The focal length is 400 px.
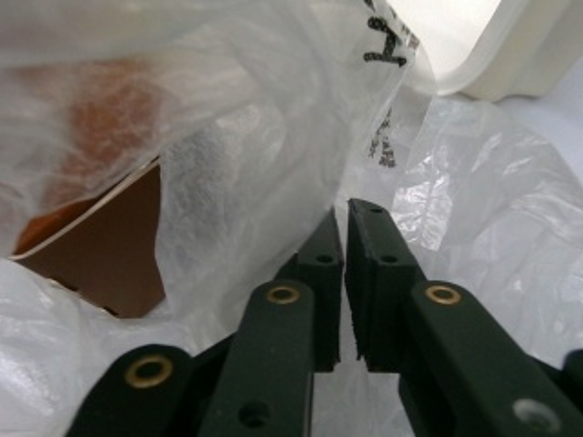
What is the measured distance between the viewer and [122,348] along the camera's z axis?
0.316 feet

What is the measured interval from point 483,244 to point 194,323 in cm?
8.0

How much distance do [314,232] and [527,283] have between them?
0.195ft

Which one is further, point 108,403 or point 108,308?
point 108,308

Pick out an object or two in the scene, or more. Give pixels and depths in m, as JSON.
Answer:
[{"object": "box", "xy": [115, 246], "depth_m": 0.080}]

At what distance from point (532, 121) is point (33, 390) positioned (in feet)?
0.587

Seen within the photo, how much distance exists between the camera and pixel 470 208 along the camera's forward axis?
11.6cm

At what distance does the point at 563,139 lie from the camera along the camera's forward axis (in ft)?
0.474

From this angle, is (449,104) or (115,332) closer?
(115,332)

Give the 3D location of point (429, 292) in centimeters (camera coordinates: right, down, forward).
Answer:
(2.4, 1.3, 7.0)

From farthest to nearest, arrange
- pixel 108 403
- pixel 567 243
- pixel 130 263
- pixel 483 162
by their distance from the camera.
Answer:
pixel 483 162, pixel 567 243, pixel 130 263, pixel 108 403

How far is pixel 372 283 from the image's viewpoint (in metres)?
0.074

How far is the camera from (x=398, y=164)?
0.411ft

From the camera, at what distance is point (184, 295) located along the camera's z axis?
0.091 meters

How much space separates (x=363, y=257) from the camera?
0.080 metres

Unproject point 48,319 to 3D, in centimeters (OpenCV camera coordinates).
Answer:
(-6.0, 2.5, 9.9)

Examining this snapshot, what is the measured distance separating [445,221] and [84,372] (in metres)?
0.101

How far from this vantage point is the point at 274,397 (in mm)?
49
